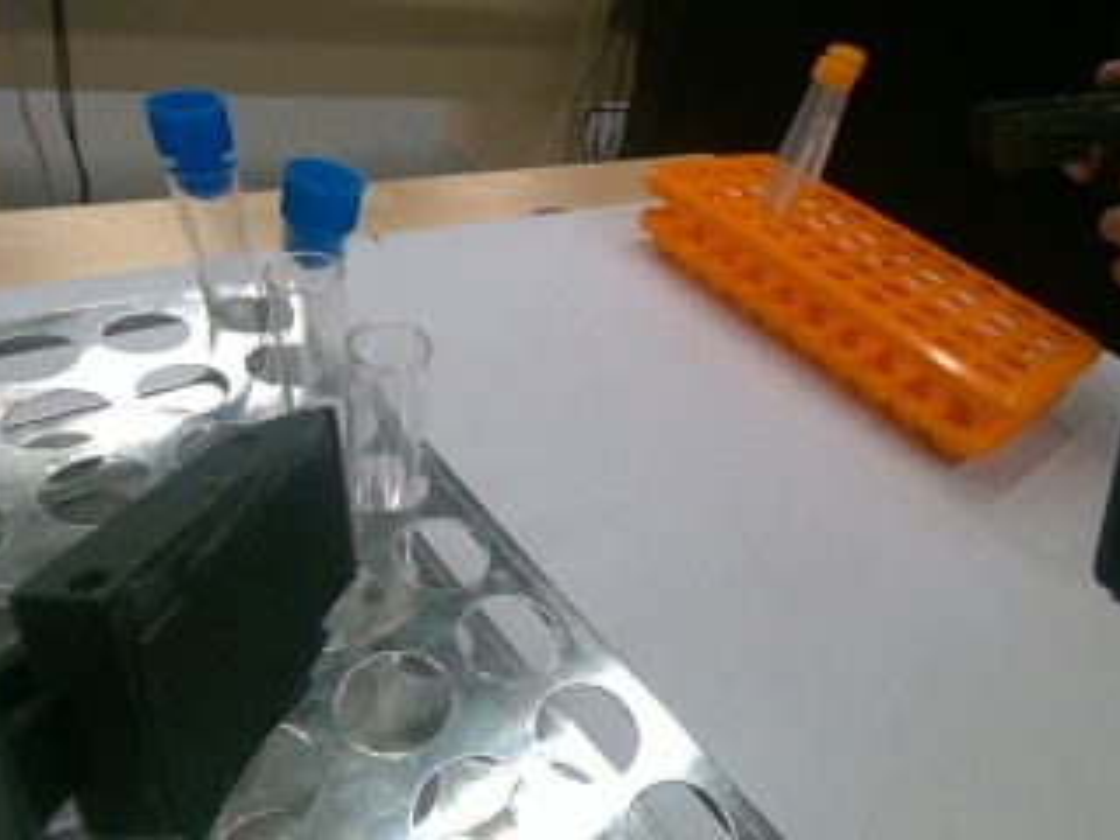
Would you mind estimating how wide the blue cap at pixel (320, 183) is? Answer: 0.6 inches.
